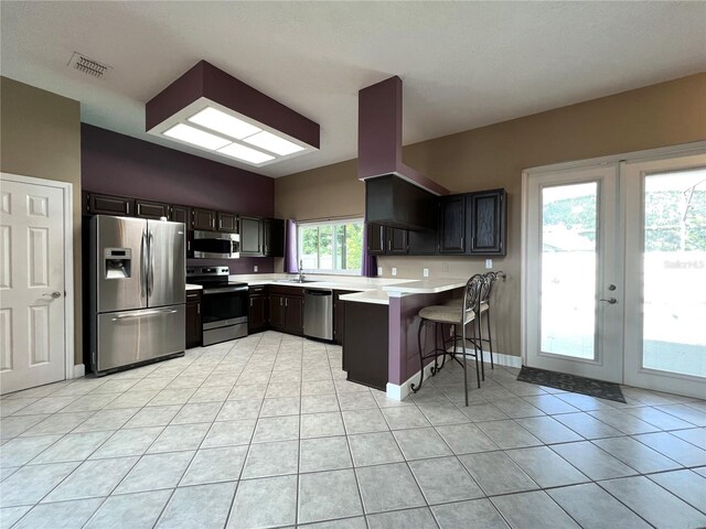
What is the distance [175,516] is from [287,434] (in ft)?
2.53

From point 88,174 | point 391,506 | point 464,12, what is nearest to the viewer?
point 391,506

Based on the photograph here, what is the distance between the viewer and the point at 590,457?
1.84 meters

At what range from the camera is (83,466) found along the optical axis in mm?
1744

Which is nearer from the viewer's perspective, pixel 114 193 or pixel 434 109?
pixel 434 109

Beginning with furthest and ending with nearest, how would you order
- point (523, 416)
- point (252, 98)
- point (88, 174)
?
point (88, 174), point (252, 98), point (523, 416)

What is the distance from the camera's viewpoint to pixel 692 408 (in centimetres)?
247

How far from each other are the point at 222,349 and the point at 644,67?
555 cm

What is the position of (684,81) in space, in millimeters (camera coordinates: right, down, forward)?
(3079, -1706, 2668)

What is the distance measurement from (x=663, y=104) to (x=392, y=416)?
386 centimetres

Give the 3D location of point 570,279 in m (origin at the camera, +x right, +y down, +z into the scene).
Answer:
(2.45, 0.17, 3.22)

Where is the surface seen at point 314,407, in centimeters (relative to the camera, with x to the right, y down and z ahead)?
(-33, 123, 247)

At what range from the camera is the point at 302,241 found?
587 cm

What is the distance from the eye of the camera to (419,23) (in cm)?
207

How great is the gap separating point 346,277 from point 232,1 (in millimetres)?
3845

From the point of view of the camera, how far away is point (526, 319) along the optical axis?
11.3ft

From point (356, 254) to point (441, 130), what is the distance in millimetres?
2347

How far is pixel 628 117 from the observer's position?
114 inches

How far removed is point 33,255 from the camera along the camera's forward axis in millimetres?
2848

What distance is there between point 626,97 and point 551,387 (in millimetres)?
3037

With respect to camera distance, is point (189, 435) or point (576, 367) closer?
point (189, 435)

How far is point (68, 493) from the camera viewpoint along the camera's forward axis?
1545mm

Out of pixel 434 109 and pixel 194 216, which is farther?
pixel 194 216
